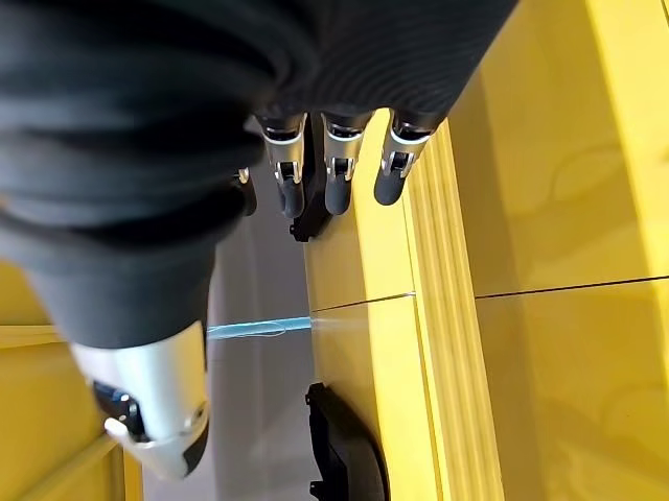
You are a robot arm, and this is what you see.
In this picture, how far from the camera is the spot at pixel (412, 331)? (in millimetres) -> It's about 216mm away.
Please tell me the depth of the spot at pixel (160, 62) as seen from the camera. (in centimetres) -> I'd estimate 4.0cm.
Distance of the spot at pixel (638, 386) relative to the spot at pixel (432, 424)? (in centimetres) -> I get 28.1cm.
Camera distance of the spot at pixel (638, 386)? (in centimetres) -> The depth is 33.0cm.
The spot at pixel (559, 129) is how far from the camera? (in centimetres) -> That's 38.2cm.
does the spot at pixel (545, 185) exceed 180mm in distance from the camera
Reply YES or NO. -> YES
